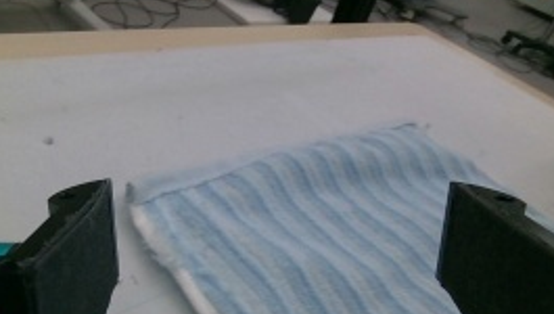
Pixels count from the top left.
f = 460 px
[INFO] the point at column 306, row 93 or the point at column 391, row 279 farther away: point at column 306, row 93
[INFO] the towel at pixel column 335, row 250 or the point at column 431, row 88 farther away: point at column 431, row 88
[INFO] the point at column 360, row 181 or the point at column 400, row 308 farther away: point at column 360, row 181
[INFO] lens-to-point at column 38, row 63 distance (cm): 29.7
